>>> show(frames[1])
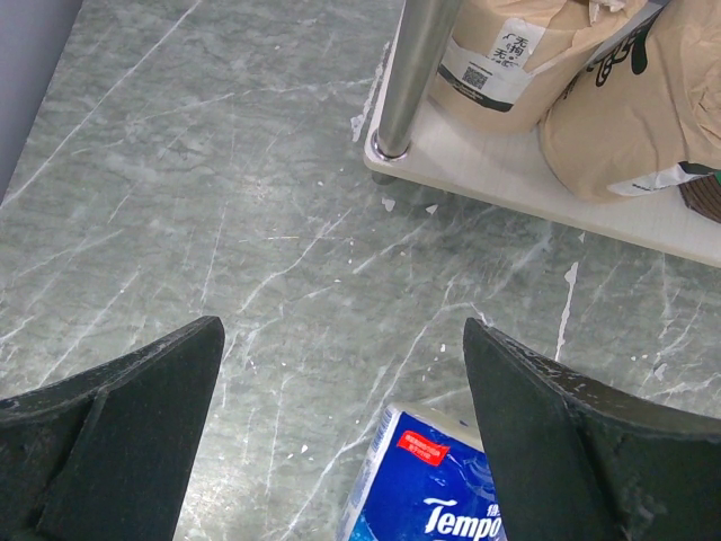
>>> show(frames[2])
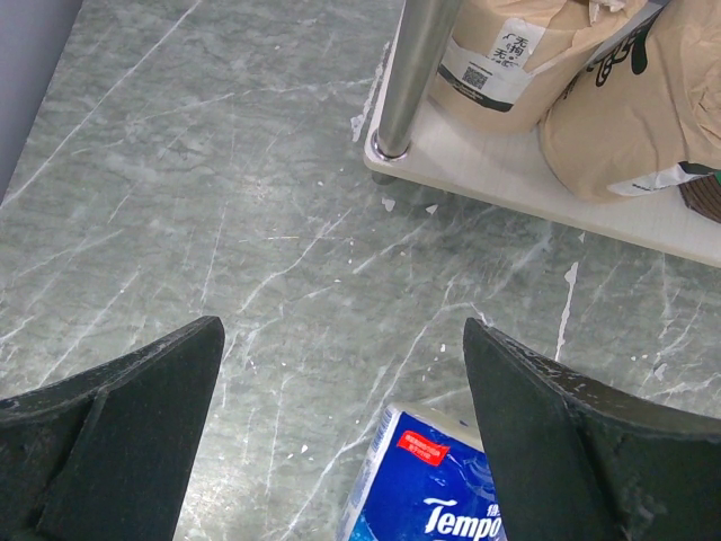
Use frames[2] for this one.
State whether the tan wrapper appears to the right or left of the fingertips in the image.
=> Right
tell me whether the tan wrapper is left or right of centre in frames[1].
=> Right
